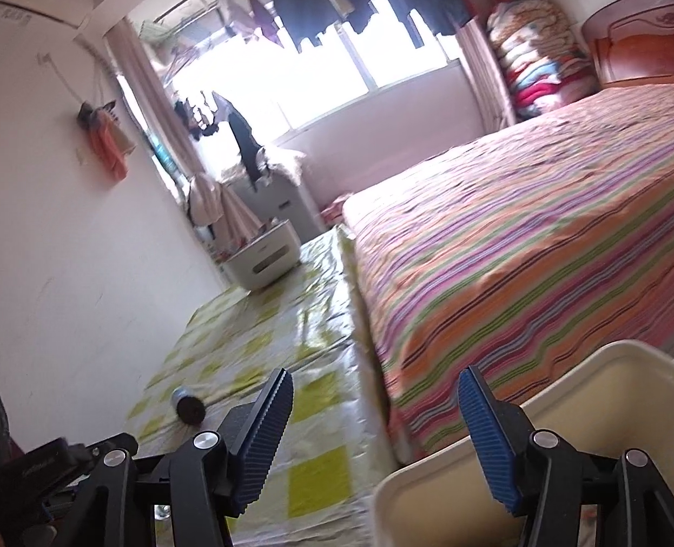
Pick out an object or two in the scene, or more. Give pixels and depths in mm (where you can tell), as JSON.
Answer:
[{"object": "cream bin", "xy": [652, 417]}, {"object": "striped bed", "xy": [589, 264], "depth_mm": 297}, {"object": "white basket", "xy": [264, 255], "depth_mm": 824}]

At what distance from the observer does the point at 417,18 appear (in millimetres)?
2040

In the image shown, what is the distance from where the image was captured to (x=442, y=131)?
2.624 m

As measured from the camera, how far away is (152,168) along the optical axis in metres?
1.551

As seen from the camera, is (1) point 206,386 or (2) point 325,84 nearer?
(1) point 206,386

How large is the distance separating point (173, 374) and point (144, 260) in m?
0.778

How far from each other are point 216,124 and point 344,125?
3.689ft

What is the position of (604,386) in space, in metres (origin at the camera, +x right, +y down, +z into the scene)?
(0.171, 0.071, 0.154)

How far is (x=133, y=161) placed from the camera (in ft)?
4.542

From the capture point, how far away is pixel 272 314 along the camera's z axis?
634 mm

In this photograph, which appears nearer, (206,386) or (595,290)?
(595,290)

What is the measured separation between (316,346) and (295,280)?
0.363m

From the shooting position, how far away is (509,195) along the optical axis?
0.506 metres

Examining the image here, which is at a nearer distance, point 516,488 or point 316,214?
point 516,488

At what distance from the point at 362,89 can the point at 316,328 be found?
8.739 feet

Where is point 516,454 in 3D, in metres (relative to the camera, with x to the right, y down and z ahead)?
(0.042, 0.043, 0.062)

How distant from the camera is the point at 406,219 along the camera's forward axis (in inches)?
29.17

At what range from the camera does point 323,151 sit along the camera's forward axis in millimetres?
2664
